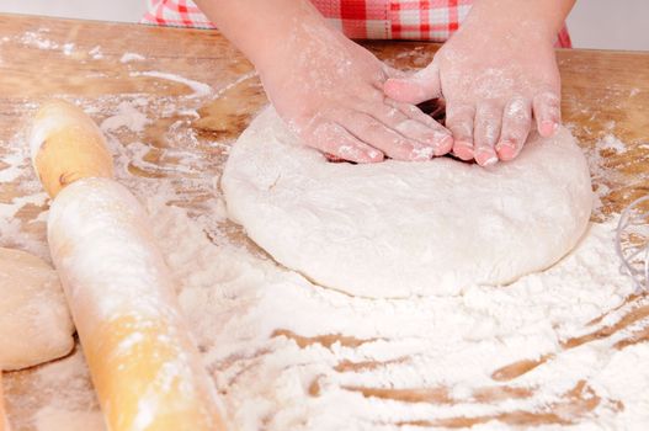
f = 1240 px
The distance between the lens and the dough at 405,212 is 93.7 cm.
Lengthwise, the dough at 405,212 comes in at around 27.5 cm.
